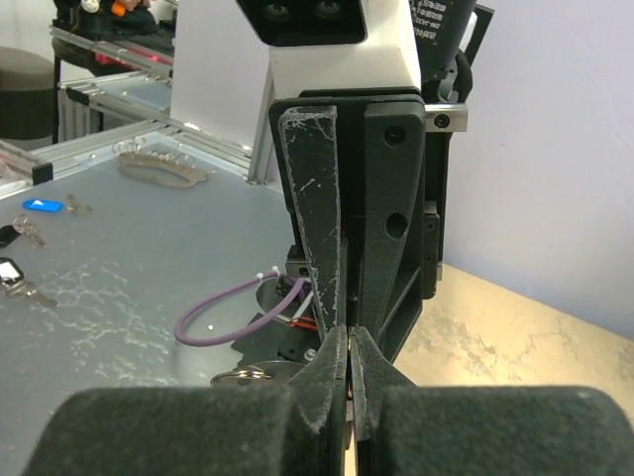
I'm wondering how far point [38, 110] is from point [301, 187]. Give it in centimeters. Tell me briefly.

Point [301, 187] and point [38, 110] are 258.1 centimeters apart.

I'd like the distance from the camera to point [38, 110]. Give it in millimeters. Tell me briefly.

The camera is separated from point [38, 110] by 2260 millimeters.

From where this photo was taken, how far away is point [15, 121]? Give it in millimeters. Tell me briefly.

In camera coordinates, point [15, 121] has a depth of 2225 millimeters.

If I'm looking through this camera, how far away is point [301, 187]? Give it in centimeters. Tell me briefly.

Measured from the camera, point [301, 187] is 16.4 centimeters away.

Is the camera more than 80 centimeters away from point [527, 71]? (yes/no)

no

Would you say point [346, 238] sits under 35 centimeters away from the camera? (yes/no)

yes

